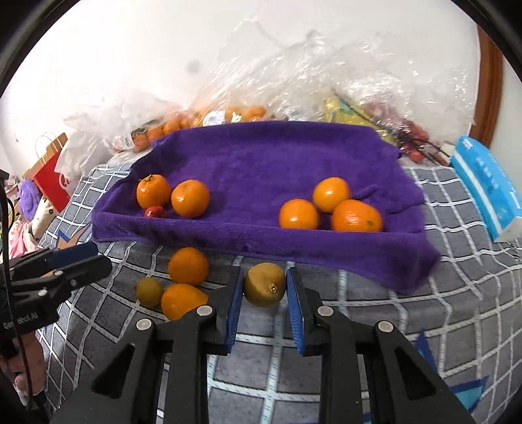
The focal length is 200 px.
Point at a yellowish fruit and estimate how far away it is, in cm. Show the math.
Location: (265, 280)
Endpoints: (264, 262), (264, 307)
Apparent span = 307 - 262 = 45 px
Actual span ≈ 2.6 cm
Distance from the camera = focal length × actual span / apparent span = 200 × 2.6 / 45 = 11.6 cm
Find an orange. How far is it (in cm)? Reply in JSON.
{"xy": [352, 215], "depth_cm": 14.1}
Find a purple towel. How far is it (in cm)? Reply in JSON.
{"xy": [256, 167], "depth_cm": 24.9}
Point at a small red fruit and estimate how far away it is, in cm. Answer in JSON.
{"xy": [155, 211], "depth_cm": 18.6}
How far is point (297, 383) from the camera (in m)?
0.10
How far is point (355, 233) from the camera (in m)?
0.13
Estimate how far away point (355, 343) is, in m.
0.06
